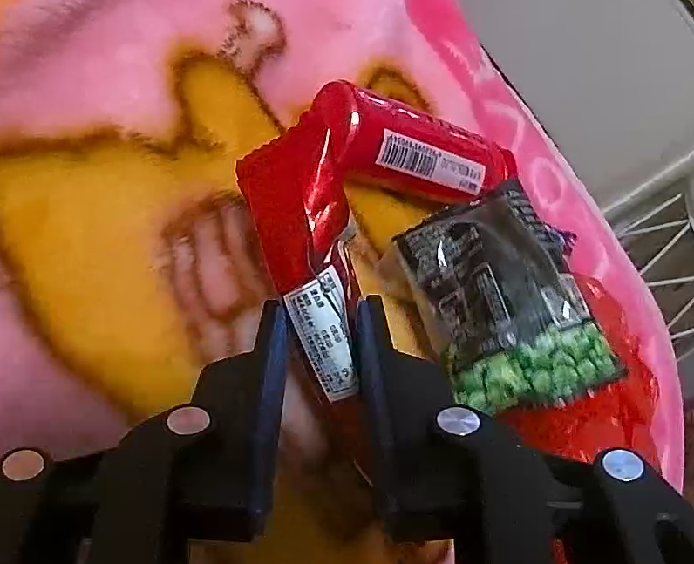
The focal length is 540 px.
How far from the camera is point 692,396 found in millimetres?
1391

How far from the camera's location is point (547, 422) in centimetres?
14.2

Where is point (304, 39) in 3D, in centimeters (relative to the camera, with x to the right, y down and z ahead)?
(-1.6, -9.5, 19.5)

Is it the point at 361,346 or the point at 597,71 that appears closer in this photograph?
the point at 361,346

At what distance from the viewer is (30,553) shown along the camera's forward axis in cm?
5.6

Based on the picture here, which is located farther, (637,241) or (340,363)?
(637,241)

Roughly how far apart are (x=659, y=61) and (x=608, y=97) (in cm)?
18.0

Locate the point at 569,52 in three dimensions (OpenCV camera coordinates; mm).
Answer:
(617, -597, 1273)

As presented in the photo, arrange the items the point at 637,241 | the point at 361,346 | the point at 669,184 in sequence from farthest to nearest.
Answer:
the point at 637,241
the point at 669,184
the point at 361,346

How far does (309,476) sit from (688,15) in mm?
1437

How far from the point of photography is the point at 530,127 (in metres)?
0.298

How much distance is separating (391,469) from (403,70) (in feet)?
0.612

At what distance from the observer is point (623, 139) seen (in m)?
1.292

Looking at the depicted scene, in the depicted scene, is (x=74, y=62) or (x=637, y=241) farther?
(x=637, y=241)

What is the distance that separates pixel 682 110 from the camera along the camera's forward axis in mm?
1153

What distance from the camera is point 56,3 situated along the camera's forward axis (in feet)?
0.379

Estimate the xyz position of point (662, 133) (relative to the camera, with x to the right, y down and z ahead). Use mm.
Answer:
(849, -358, 1217)

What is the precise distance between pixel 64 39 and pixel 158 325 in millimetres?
84

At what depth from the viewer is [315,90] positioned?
18.9 centimetres

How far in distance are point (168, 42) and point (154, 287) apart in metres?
0.084

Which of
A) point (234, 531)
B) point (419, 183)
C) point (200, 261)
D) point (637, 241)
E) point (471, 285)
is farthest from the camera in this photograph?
point (637, 241)

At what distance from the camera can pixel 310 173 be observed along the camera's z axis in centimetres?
11.7

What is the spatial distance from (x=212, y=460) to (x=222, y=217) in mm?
79
